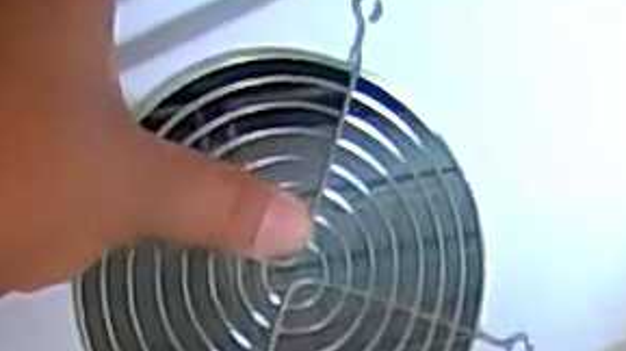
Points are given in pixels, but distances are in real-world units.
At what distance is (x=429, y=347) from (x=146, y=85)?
0.339 feet

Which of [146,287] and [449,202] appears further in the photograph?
[449,202]

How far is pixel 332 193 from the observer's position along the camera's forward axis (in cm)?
35.5

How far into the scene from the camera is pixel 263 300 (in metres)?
0.35

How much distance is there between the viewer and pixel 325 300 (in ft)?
1.16

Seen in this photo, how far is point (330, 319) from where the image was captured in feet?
1.16

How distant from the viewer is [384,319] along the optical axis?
0.36 metres

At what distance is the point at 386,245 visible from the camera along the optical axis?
36.0cm

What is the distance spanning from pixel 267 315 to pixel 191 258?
0.03m

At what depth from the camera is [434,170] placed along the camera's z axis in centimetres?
36.6

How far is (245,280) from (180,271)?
17 mm

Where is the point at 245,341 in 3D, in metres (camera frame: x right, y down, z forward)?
(-0.017, 0.042, 0.344)

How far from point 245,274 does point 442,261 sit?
0.06 meters

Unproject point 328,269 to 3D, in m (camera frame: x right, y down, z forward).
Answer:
(0.004, 0.025, 0.353)

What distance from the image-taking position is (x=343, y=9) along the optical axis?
1.200 ft

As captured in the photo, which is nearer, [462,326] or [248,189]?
[248,189]

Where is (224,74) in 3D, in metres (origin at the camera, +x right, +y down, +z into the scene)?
(-0.022, -0.026, 0.347)

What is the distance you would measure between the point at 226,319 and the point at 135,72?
66 millimetres

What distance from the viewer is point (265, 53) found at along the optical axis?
0.35 m
